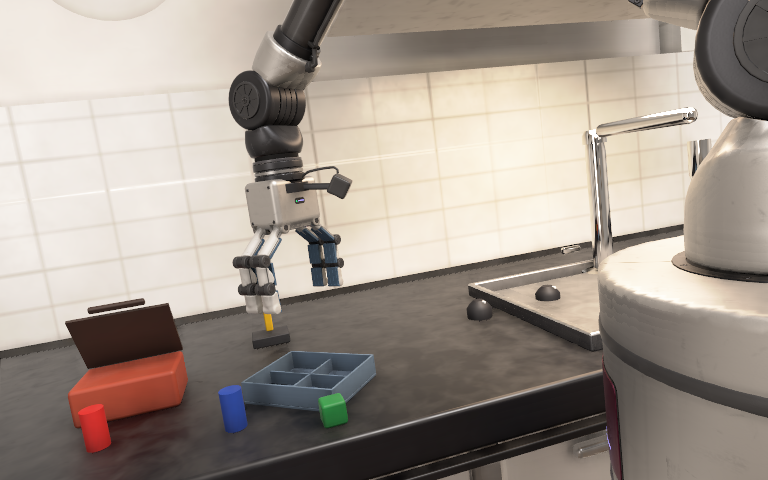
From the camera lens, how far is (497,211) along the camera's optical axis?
1.39 metres

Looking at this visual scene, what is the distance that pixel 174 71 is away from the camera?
3.985 feet

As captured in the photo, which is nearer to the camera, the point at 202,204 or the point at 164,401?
the point at 164,401

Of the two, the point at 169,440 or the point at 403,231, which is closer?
the point at 169,440

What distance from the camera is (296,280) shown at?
1258 millimetres

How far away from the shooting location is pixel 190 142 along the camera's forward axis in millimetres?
1164

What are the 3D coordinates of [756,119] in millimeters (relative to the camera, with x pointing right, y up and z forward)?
(257, 83, 344)

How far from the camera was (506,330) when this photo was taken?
33.86 inches

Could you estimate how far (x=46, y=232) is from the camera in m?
1.10

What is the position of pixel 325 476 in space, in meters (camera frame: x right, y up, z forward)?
(-0.067, -0.269, 0.567)

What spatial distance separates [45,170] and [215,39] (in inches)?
19.43

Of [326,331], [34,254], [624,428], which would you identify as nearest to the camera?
[624,428]

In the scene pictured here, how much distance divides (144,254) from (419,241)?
67.7cm

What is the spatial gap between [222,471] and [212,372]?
32.8cm

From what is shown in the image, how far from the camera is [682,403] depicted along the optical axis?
326 millimetres

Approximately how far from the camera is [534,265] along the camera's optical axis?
1.34m

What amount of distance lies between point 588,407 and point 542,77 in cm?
101.1

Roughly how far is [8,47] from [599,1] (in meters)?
1.29

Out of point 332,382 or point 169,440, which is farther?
point 332,382

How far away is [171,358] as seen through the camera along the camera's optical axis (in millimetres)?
770

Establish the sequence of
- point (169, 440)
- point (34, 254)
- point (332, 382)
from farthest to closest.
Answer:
1. point (34, 254)
2. point (332, 382)
3. point (169, 440)

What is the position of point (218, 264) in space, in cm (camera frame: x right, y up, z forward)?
(-40.0, -5.9, 120.5)

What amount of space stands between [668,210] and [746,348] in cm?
143.5
